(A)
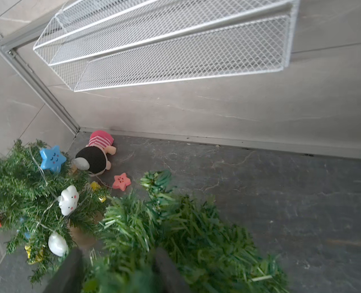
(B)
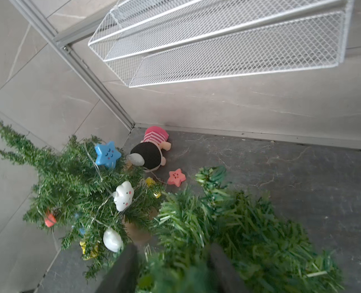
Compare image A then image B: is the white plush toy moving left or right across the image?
right

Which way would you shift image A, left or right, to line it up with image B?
right

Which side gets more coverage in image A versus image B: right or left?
right

